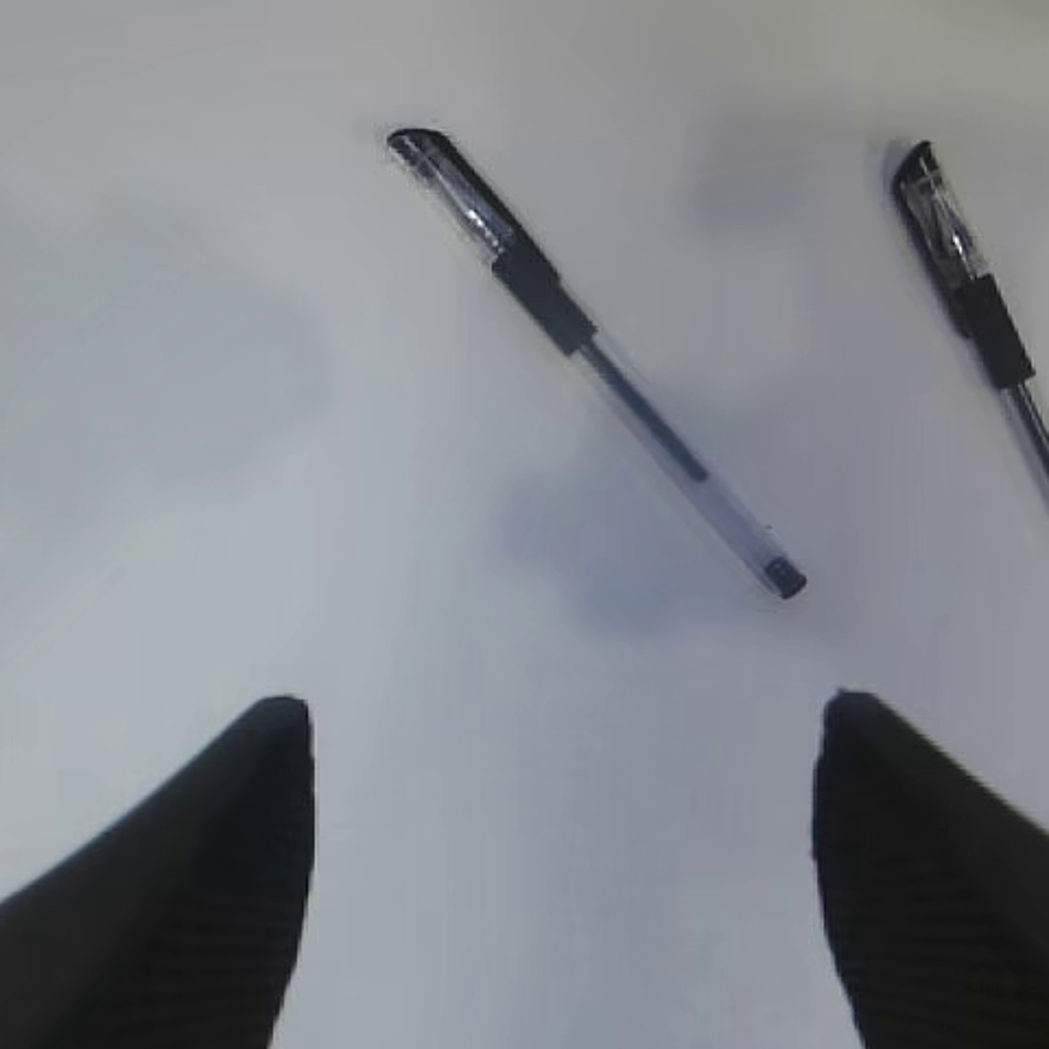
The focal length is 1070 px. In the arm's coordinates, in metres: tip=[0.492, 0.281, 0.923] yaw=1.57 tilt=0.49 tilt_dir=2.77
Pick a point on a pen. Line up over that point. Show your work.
Pen: at (427, 151)
Spot straight below the gripper: (445, 667)
Error right in the picture ≈ -0.008 m
Error up in the picture ≈ 0.125 m
Picture right, in the arm's axes = (cos(yaw), sin(yaw)) = (cos(1.57), sin(1.57)) = (0.001, 1.000)
Picture up, in the arm's axes = (-sin(yaw), cos(yaw)) = (-1.000, 0.001)
Move = error right * picture right + error up * picture up = -0.008 * (0.001, 1.000) + 0.125 * (-1.000, 0.001) = (-0.125, -0.008) m
Goal = tip + move = (0.492, 0.281) + (-0.125, -0.008) = (0.367, 0.273) m
Distance to move = sqrt((-0.125)^2 + (-0.008)^2) = 0.125 m
Lined up already (within 0.02 m)? 0.125 >= 0.02, so no
